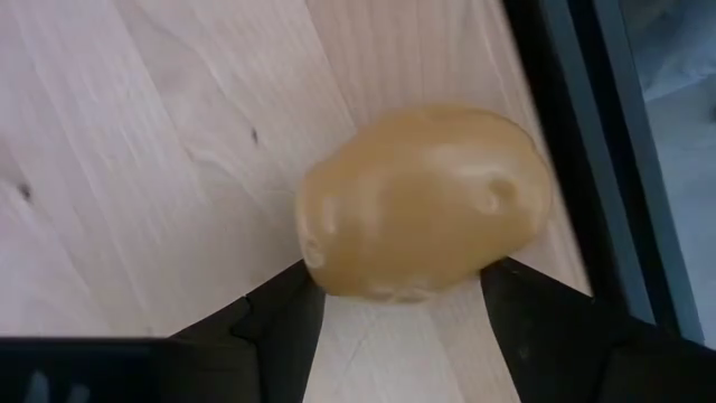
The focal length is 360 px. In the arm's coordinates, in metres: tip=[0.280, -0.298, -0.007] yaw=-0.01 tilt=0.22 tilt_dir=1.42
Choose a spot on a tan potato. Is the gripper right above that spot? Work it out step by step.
Tan potato: pixel (426, 202)
Spot straight below the gripper: (395, 268)
Offset right in the picture: about 0.004 m
Offset up in the picture: about 0.023 m
Picture right, in the arm's axes = (cos(yaw), sin(yaw)) = (cos(-0.01), sin(-0.01)) = (1.000, -0.010)
Picture up, in the arm's axes = (-sin(yaw), cos(yaw)) = (0.010, 1.000)
Move = offset right * picture right + offset up * picture up = 0.004 * (1.000, -0.010) + 0.023 * (0.010, 1.000) = (0.004, 0.023) m
Target = tip + move = (0.280, -0.298) + (0.004, 0.023) = (0.284, -0.275) m
Distance to move = sqrt(0.004^2 + 0.023^2) = 0.023 m
Lined up (within 0.02 m)? 0.023 >= 0.02, so no
